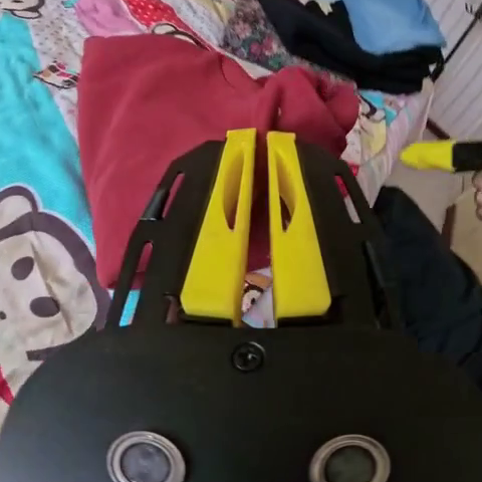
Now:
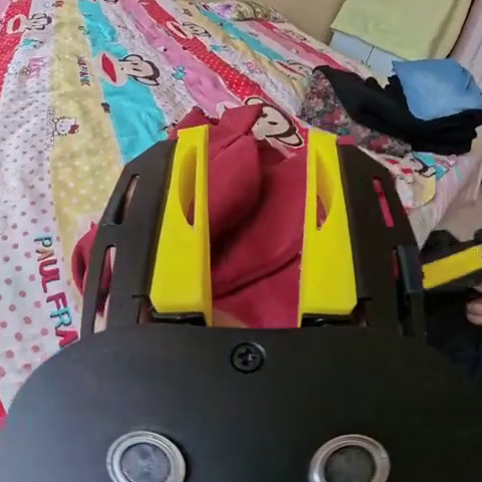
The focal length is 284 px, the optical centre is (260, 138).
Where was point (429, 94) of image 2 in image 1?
[379, 25]
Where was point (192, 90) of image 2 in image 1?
[85, 20]
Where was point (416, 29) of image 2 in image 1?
out of view
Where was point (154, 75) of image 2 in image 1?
[37, 6]
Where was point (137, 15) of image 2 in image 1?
out of view
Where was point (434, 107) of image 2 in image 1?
[385, 40]
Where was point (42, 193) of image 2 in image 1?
out of view
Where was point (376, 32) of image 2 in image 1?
out of view
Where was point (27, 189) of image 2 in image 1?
out of view
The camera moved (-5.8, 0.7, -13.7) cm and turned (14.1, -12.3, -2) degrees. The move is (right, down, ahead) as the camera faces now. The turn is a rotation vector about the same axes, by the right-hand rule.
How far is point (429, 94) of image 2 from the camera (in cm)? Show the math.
Same point in image 1: (379, 25)
Lens distortion: too large to triangulate
Depth by eye ≈ 79.5 cm
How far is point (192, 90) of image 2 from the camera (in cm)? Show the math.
Same point in image 1: (85, 20)
Lens distortion: too large to triangulate
Depth by eye ≈ 73.9 cm
